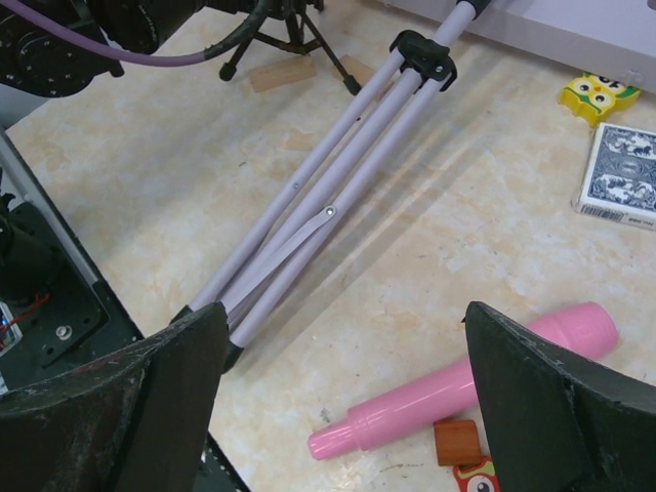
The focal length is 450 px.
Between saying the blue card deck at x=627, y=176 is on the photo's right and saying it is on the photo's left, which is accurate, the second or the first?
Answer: The first
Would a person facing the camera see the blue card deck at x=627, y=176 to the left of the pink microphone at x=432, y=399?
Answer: Yes
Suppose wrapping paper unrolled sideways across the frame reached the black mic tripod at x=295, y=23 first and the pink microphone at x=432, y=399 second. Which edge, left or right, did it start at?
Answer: Left
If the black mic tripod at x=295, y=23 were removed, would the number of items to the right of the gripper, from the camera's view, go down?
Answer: No
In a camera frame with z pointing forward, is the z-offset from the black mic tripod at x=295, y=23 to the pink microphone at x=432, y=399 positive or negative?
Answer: Negative
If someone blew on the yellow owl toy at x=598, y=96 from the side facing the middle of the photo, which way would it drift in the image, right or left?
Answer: Right
